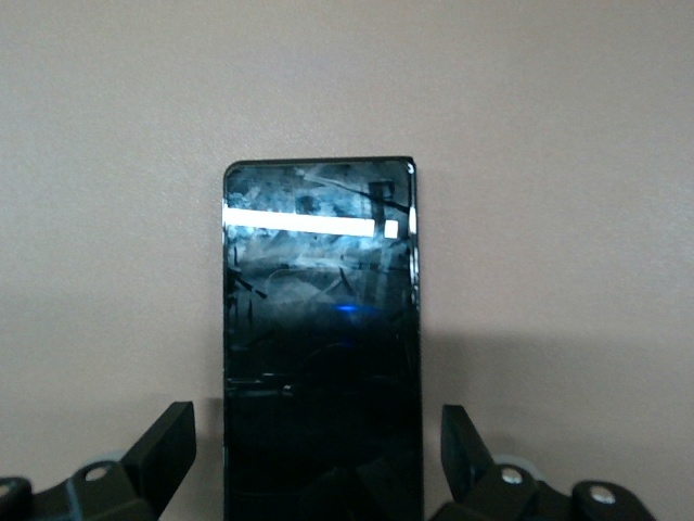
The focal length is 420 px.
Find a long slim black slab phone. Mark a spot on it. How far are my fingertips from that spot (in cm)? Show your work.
Where the fingertips would meet: pixel (322, 415), depth ≈ 16.4 cm
Long slim black slab phone: pixel (321, 347), depth ≈ 15.1 cm
Forward = object depth − fingertip depth = 15.1 − 16.4 = -1.3 cm
Right of the fingertips ≈ 0.1 cm
Down from the fingertips ≈ -2.9 cm
Total distance = √(forward² + right² + down²) = √((-1.3)² + 0.1² + (-2.9)²) = 3.2 cm
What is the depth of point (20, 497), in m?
0.097
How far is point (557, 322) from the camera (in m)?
0.162
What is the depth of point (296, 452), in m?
0.149
